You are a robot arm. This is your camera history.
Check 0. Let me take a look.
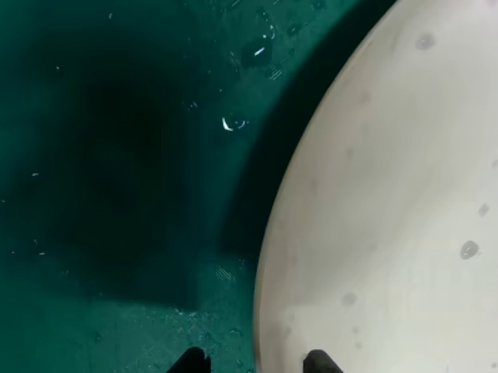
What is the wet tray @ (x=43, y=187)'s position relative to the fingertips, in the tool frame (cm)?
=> 4.9 to the left, 3.9 up, 1.7 forward
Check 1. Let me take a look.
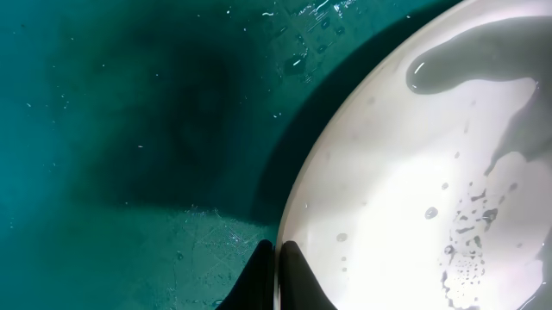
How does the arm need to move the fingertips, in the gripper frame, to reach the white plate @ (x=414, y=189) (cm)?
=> 5.4 to the right, 1.3 up, 2.0 forward
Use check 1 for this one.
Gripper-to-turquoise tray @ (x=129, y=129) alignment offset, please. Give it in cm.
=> 4.7 to the left, 4.0 up
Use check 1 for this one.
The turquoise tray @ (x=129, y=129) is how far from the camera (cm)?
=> 9.1
